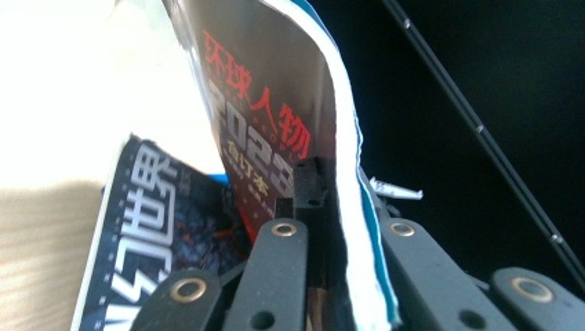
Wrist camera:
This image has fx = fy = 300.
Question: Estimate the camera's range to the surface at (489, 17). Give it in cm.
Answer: The camera is 98.2 centimeters from the surface at (489, 17).

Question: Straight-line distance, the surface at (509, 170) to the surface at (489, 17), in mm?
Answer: Somewhere around 602 millimeters.

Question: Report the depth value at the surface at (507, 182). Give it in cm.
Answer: About 121.3 centimeters from the camera.

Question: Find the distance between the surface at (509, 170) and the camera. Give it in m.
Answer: Roughly 1.204 meters from the viewpoint.

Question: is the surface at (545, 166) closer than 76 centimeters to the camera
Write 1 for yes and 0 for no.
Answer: 0

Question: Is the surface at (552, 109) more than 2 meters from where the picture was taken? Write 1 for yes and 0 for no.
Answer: 0

